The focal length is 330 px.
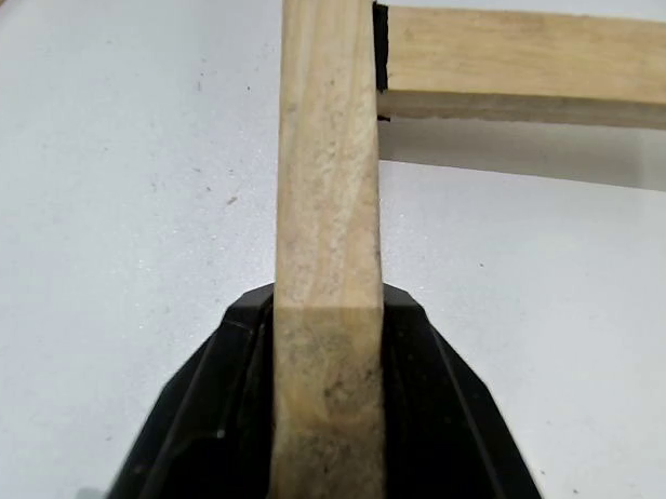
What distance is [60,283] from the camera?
3.55 inches

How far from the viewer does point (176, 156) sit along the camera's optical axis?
0.335ft

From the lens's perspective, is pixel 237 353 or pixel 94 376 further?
pixel 94 376

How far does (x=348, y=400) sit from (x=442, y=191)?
0.239 feet

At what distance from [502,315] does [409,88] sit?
7.0 cm

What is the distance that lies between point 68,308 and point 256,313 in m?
0.060

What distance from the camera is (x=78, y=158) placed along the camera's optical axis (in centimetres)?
10.0

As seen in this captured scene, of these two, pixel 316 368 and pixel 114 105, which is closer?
pixel 316 368

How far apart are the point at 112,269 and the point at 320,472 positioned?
0.077 metres

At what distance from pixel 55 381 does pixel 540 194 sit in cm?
15.3

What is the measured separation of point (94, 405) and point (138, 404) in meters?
0.012

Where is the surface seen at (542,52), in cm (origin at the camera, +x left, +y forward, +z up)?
(-5.7, 9.4, 5.4)

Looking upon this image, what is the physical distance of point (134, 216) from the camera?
0.317ft

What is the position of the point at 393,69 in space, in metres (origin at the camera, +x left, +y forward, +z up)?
(-0.016, 0.093, 0.049)

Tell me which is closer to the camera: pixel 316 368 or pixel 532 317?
pixel 316 368

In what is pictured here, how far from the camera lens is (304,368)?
0.066 metres

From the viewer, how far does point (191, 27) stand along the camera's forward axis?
11.5cm

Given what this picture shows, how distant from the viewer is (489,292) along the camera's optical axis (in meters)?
0.099

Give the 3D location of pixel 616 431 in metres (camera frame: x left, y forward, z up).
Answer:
(-0.081, 0.091, -0.052)

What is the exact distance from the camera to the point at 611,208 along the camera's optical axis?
11.2cm

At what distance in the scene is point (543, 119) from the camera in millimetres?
99
